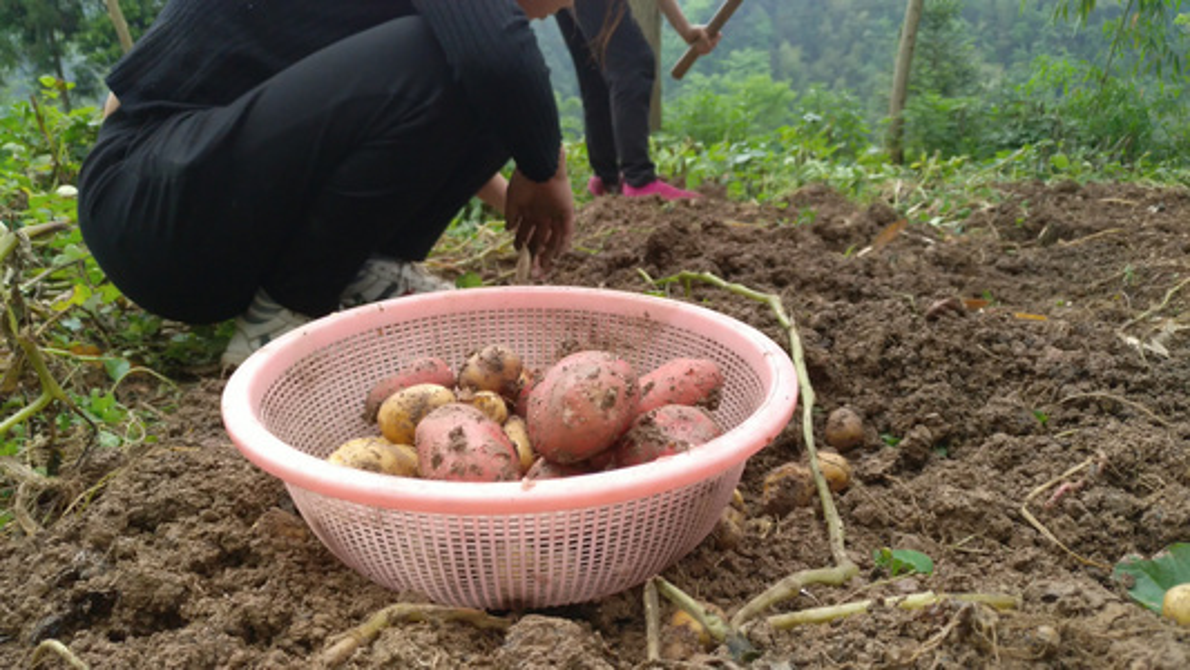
- how far away is the potato at [581, 405] from the camera in this shot
Use a full sentence.
- In camera coordinates, the potato at [581, 405] has a depth of 0.858 m.
- Tell me if the potato at [581, 405] is wider than 0.1 m. Return a boolean.
- false
- I want to know how far the person's shoe at [389, 282] is from the camera. Use a full sentence.
- The person's shoe at [389, 282] lies at roughly 1.405 m from the camera.
